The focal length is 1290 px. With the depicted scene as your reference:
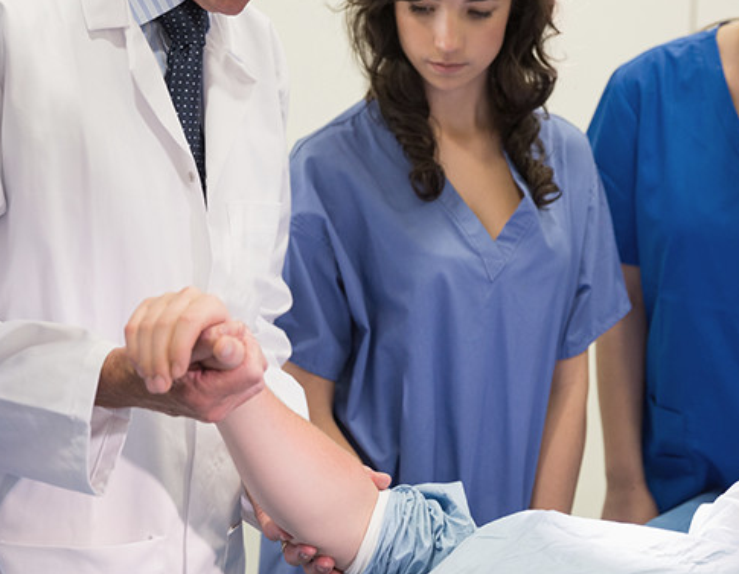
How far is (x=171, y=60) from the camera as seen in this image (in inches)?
57.0

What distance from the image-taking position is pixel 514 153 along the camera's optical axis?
6.32ft

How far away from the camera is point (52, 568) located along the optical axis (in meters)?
1.30

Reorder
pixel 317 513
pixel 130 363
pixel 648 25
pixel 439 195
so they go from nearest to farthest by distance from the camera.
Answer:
pixel 130 363 → pixel 317 513 → pixel 439 195 → pixel 648 25

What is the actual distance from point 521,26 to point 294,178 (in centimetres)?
41

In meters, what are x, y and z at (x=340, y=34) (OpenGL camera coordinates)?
(-0.07, 0.60, -3.02)

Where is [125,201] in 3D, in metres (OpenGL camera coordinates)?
(-0.26, 0.09, -1.34)

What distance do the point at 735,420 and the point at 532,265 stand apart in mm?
465

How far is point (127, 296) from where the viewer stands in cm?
136

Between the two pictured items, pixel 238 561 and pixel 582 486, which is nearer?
pixel 238 561

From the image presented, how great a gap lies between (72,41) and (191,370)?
0.40 meters

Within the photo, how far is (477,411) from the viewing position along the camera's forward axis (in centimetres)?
184

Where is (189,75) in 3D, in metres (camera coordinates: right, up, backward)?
(-0.21, 0.24, -1.47)

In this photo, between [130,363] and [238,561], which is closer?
[130,363]

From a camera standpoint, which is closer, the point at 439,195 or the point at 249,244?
the point at 249,244

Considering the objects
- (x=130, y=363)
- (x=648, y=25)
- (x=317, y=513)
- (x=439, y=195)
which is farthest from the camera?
(x=648, y=25)

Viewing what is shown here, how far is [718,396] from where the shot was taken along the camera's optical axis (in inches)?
81.8

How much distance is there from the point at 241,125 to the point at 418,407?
1.72ft

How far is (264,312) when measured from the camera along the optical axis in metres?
1.55

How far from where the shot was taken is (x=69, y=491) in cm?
131

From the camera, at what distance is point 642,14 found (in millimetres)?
3144

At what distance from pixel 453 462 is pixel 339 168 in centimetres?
45

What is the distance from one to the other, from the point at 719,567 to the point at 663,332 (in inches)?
24.0
